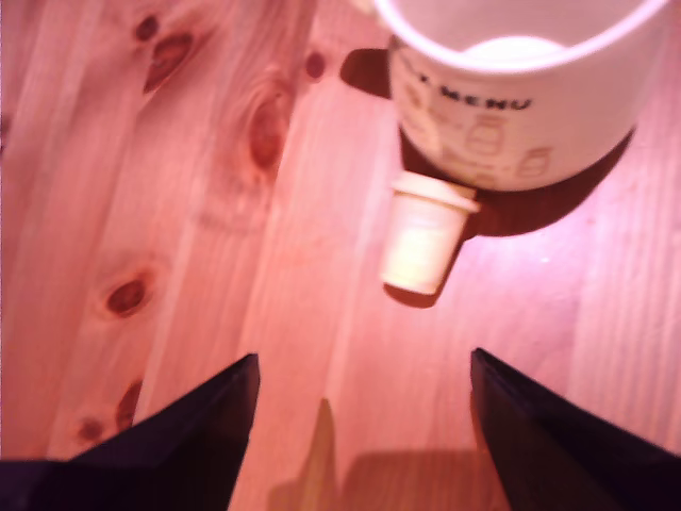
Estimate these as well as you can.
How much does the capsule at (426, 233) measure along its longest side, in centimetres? 4.3cm.
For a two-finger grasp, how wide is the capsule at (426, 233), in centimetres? 2.8cm.
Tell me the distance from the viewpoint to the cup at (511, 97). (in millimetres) 129mm.
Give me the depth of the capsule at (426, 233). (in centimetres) 18.2cm.
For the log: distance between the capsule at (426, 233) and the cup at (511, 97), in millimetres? 65mm.
